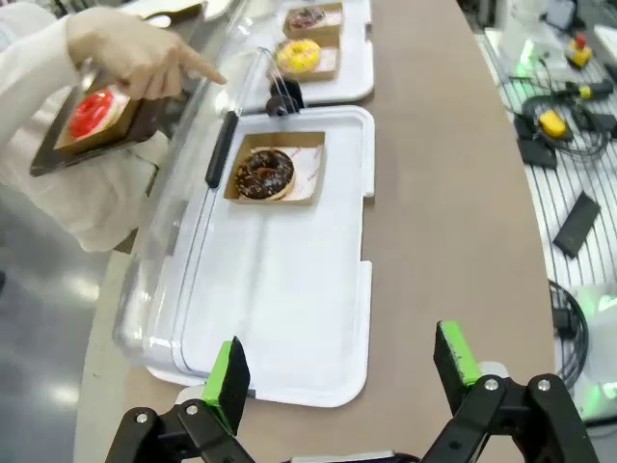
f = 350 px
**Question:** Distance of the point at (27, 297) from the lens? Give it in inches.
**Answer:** About 65.7in.

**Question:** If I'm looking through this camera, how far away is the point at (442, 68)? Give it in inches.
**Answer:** Around 23.8in.

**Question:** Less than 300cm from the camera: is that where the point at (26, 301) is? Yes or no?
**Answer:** Yes

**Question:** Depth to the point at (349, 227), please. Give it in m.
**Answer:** Depth: 0.480m.

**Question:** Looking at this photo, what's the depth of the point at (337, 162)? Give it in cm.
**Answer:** Roughly 53.4cm from the viewpoint.

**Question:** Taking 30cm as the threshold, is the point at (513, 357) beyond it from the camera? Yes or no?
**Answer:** Yes

